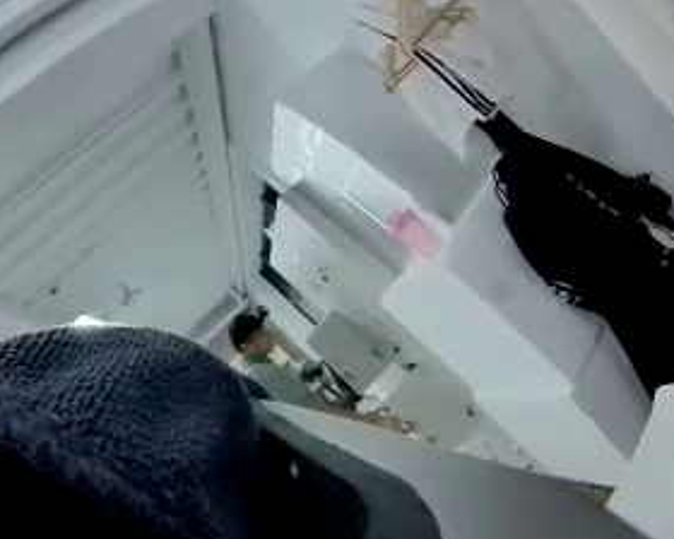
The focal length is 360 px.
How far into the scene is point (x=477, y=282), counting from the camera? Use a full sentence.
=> The camera is separated from point (x=477, y=282) by 0.93 meters.
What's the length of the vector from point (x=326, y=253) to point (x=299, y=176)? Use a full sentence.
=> The distance separating point (x=326, y=253) and point (x=299, y=176) is roughly 0.33 meters.
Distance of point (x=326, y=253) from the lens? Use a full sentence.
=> From the look of it, point (x=326, y=253) is 1.49 meters from the camera.
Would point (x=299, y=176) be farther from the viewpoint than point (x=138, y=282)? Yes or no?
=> No.
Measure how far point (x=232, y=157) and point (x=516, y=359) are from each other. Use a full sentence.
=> A straight line from point (x=232, y=157) to point (x=516, y=359) would be 2.19 meters long.
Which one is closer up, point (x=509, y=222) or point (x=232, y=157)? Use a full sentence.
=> Of point (x=509, y=222) and point (x=232, y=157), nearest the camera position is point (x=509, y=222).
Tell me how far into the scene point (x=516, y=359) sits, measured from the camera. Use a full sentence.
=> The z-distance from the camera to point (x=516, y=359) is 1.00 meters.
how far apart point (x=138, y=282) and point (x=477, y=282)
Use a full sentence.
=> Point (x=138, y=282) and point (x=477, y=282) sit about 3.17 meters from each other.
